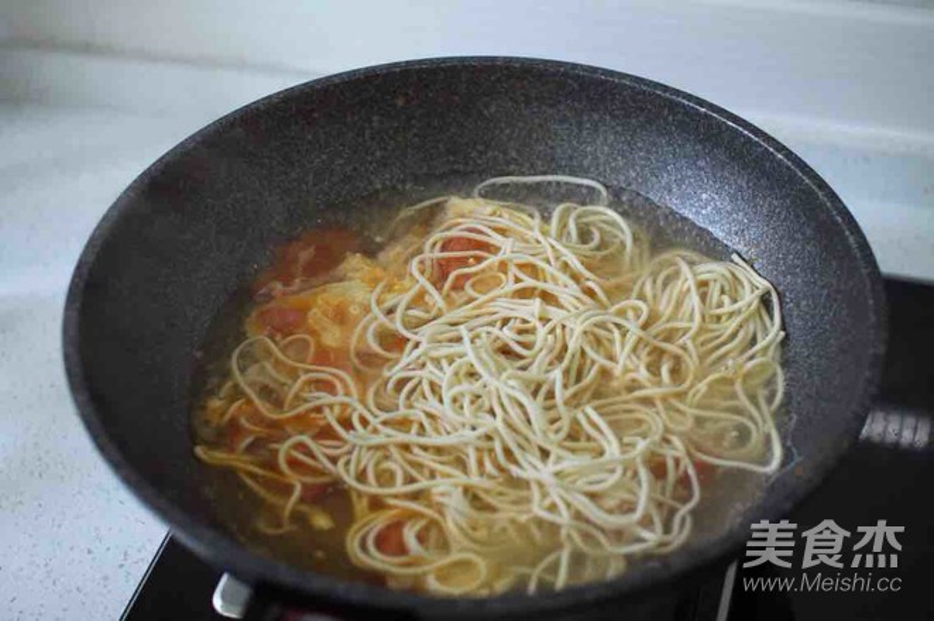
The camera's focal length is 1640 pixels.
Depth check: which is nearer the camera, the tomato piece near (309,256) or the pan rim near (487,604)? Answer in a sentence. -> In the comparison between the tomato piece near (309,256) and the pan rim near (487,604), the closer to the camera is the pan rim.
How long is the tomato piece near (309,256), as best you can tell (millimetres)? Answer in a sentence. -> The maximum extent of the tomato piece near (309,256) is roughly 49 mm.
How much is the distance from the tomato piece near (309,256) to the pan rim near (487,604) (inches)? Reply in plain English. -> Straight-line distance, the tomato piece near (309,256) to the pan rim near (487,604): 9.3 in.
